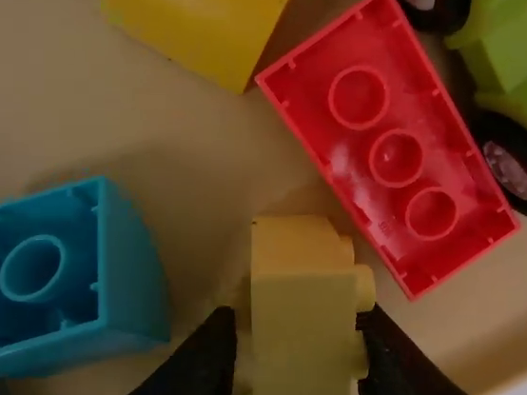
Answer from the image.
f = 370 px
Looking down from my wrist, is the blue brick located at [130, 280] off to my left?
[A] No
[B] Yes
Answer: B
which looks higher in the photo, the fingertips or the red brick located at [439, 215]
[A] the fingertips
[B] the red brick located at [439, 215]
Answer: B
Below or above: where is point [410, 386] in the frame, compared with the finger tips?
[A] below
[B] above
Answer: A
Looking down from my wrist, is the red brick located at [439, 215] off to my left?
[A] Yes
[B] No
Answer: B
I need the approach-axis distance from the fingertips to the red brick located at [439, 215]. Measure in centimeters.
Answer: 0.7 centimeters
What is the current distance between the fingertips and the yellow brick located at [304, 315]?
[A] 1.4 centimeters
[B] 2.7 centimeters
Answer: B
